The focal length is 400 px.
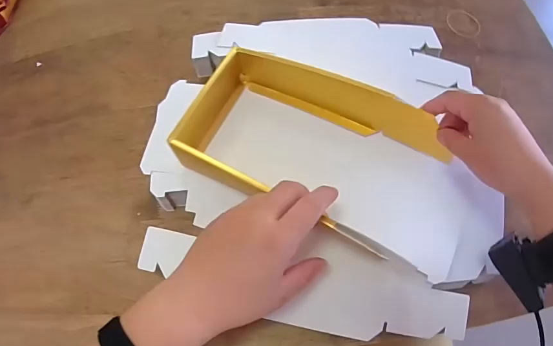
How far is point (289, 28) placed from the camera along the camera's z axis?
1.594 feet

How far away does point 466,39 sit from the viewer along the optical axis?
524 millimetres

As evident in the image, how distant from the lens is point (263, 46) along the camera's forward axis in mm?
471

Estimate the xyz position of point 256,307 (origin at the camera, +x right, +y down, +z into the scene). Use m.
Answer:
(-0.013, 0.094, 0.267)

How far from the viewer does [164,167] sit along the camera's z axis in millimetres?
404

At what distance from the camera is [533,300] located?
0.283 metres

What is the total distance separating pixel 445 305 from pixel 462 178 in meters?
0.125

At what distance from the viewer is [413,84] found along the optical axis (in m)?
0.436

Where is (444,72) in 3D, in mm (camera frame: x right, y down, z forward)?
(207, -127, 447)

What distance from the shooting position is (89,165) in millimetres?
453

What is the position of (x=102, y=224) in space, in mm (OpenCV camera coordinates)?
(-198, 56, 419)

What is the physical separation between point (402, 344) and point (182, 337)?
0.414 meters

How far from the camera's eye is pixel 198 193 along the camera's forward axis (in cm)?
38.8

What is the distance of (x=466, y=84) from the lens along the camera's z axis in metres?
0.440
